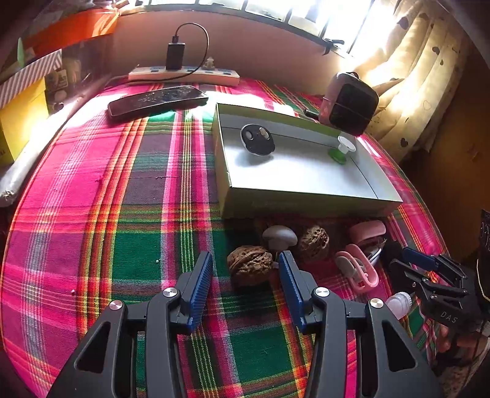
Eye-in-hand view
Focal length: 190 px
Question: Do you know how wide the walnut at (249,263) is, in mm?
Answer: 28 mm

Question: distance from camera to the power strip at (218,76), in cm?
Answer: 34.1 cm

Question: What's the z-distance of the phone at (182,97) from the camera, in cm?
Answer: 25.0 cm

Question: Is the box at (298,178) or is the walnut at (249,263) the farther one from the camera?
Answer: The box

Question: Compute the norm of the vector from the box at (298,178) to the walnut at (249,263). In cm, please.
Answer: 13.0 cm

